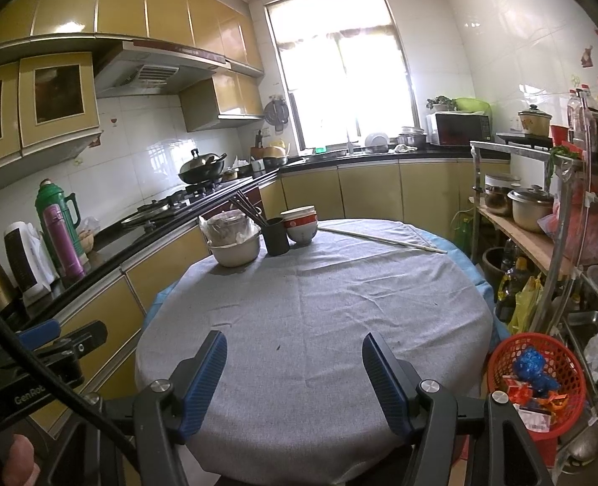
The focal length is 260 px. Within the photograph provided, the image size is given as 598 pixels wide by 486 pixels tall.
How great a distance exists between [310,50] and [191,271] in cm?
225.0

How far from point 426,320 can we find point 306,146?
224.0cm

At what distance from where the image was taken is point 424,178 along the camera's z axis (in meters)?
1.58

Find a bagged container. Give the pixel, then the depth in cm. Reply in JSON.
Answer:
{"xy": [236, 239], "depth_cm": 76.1}

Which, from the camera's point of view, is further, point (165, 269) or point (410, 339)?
point (165, 269)

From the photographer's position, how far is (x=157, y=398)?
0.07 metres

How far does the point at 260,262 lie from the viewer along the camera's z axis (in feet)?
2.61

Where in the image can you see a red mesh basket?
(538,384)

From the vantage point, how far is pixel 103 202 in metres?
1.07

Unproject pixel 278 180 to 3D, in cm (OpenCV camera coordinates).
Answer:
(-15.1, -46.2, 185.7)

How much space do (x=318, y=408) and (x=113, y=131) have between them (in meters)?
1.60

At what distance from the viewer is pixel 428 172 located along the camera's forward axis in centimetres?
155.1

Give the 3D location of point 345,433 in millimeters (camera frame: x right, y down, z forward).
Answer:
(61, 236, 256)

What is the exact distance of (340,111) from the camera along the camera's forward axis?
212.7 cm

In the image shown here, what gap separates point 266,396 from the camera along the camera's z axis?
0.33m

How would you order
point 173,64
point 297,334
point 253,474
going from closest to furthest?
point 253,474 < point 297,334 < point 173,64

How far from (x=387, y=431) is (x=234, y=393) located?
0.24 m

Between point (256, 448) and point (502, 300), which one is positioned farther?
point (502, 300)

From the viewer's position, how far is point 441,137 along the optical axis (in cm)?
155.4

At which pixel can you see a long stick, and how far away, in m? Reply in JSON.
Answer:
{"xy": [380, 239], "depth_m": 0.772}

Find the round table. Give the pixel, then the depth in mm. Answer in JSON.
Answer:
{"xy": [317, 306], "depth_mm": 527}
